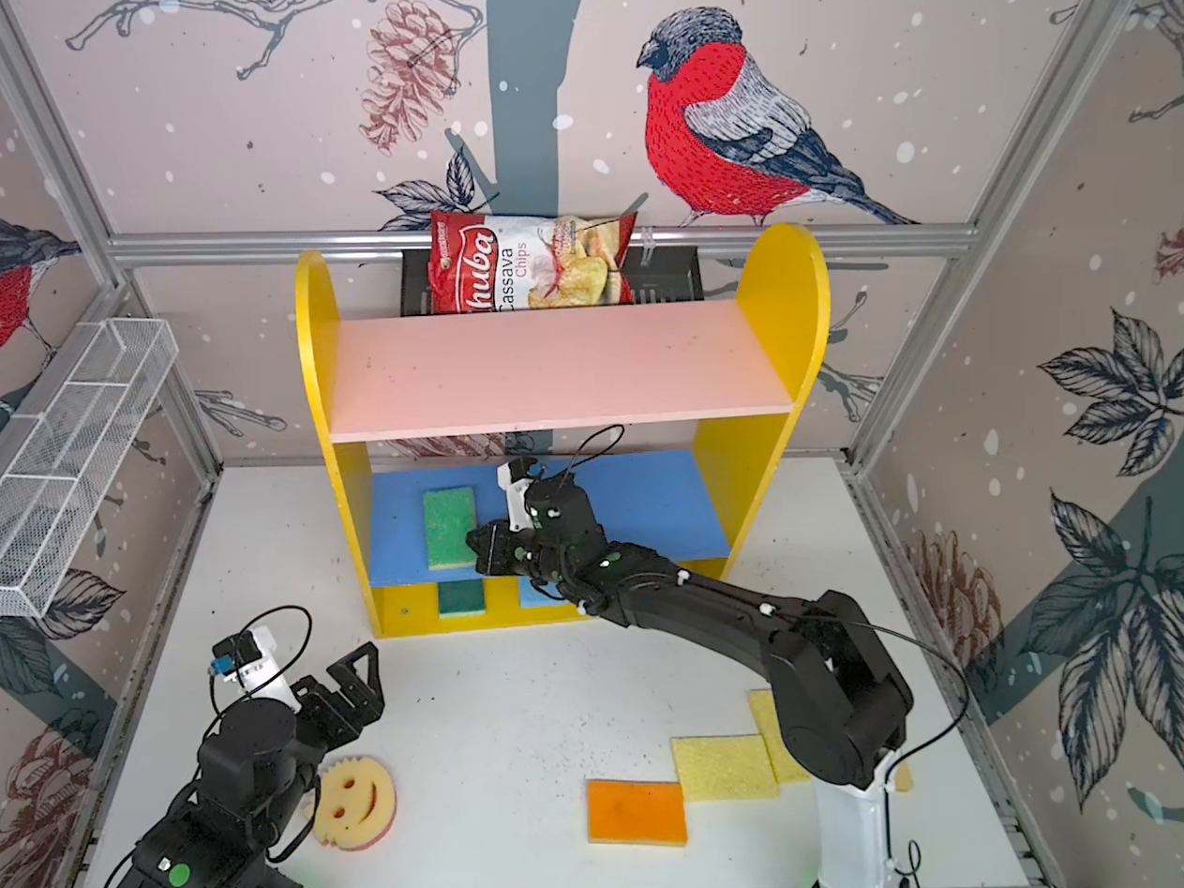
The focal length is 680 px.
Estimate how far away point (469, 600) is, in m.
1.014
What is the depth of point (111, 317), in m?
0.925
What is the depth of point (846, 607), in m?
0.548
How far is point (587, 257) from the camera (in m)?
0.872
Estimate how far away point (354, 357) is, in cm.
77.2
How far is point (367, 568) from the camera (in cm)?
87.6
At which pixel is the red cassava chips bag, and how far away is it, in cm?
(481, 264), 88.3 cm
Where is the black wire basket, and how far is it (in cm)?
(660, 272), 95.0 cm
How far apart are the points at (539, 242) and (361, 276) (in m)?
0.292
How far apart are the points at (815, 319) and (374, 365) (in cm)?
46.0
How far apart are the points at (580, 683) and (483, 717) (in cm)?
14.6
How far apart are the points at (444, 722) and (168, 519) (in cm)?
61.9
